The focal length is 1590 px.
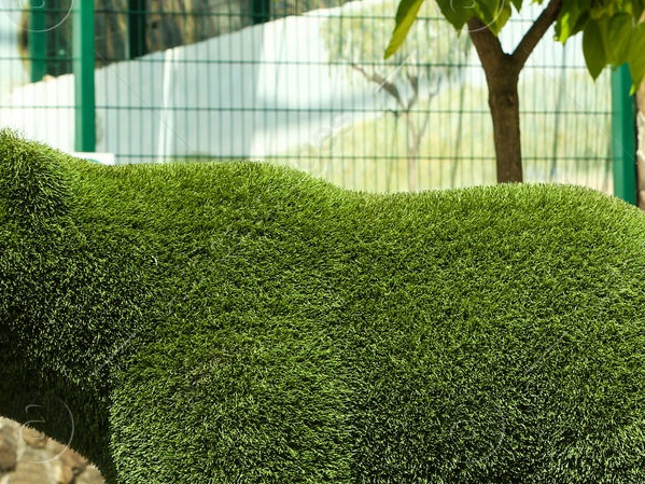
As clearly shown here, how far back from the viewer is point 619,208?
4.63m

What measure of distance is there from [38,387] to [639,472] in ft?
5.43

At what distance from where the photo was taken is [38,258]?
4366 millimetres

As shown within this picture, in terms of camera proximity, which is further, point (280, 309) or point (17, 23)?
point (17, 23)

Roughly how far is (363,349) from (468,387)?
0.99 ft

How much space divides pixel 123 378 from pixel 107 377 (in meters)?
0.05

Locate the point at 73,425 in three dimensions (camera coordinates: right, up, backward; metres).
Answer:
(-0.70, -0.52, -4.48)

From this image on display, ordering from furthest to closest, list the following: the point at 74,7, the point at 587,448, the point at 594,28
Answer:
the point at 74,7 > the point at 594,28 > the point at 587,448

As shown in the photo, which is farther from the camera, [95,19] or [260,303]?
[95,19]

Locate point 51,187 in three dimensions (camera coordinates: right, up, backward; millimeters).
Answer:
(-756, 153, -4399)

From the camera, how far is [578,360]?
4295 millimetres

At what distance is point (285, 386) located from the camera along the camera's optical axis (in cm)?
427

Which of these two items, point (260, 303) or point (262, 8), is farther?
point (262, 8)

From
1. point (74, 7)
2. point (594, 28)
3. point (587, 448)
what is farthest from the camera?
point (74, 7)

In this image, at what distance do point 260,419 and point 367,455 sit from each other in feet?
1.01

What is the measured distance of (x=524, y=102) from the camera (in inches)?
475

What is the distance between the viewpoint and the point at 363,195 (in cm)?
472

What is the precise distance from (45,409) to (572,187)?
5.45 feet

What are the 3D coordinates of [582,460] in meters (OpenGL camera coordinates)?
(0.68, -0.58, -4.24)

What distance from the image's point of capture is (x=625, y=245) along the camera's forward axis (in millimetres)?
4476

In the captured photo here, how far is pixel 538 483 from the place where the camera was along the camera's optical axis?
426 centimetres

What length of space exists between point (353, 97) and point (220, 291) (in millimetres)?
7467

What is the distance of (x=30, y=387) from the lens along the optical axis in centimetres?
445
